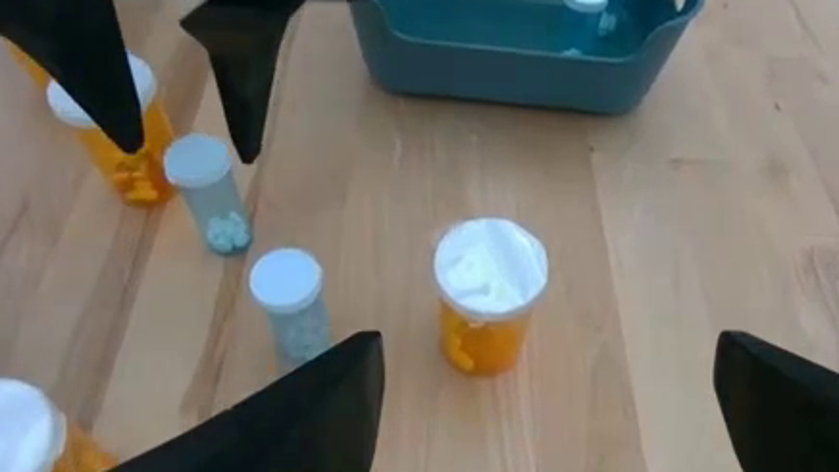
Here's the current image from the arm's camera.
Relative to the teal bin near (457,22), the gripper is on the right.
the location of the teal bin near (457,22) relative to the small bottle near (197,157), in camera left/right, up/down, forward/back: 105 millimeters right, 117 millimeters up and 163 millimeters forward
